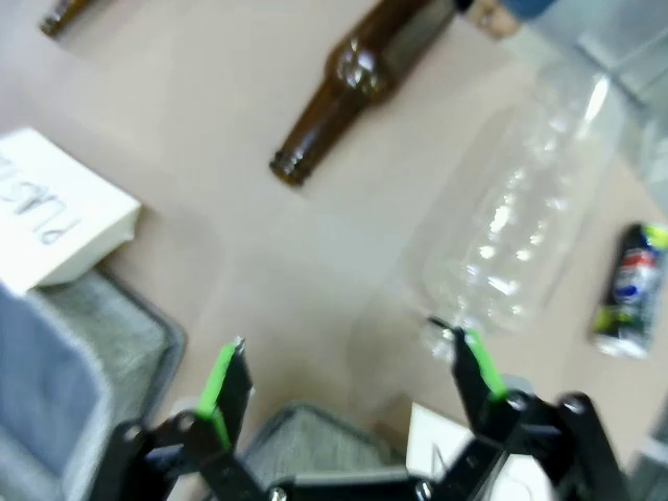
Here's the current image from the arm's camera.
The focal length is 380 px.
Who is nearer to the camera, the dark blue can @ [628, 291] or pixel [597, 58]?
dark blue can @ [628, 291]
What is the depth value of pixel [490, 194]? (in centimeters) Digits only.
26.8
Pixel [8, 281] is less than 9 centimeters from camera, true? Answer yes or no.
no
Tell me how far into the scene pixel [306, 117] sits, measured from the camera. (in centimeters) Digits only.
22.3
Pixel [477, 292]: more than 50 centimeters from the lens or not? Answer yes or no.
no
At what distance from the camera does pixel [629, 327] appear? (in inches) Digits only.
9.1
